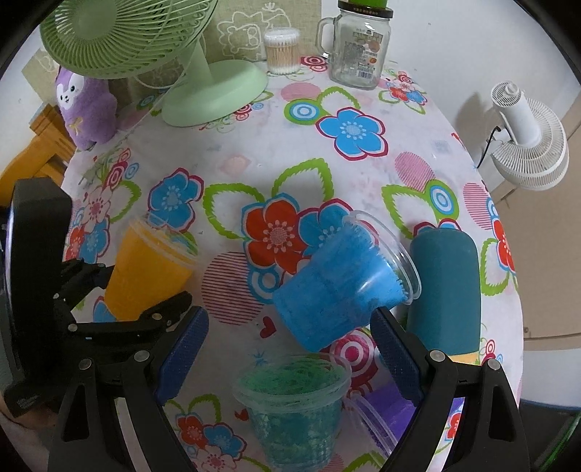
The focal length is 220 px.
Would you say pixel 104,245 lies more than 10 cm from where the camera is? yes
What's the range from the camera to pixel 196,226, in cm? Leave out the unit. 20.6
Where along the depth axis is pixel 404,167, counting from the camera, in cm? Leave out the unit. 21.4
